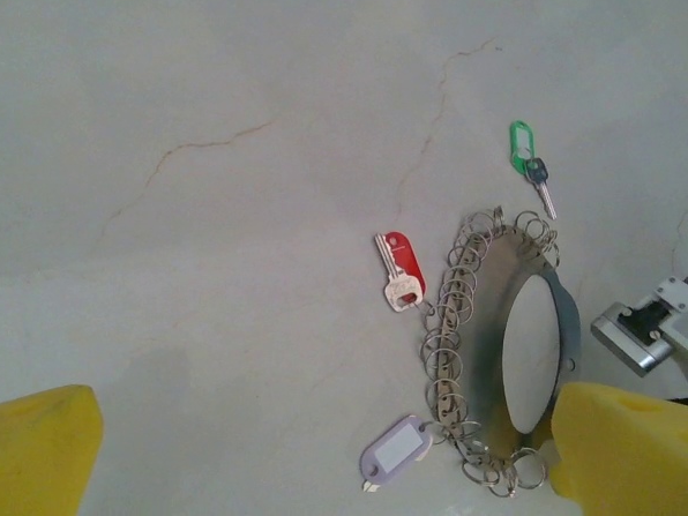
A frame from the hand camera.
Question: Swiping the key at pixel (538, 174) away from the gripper: left or right, from the camera's view?
Answer: right

Question: Counting the key at pixel (538, 174) and the red tag at pixel (402, 249), how many lie further right in the image than the red tag at pixel (402, 249): one or none?
Answer: one

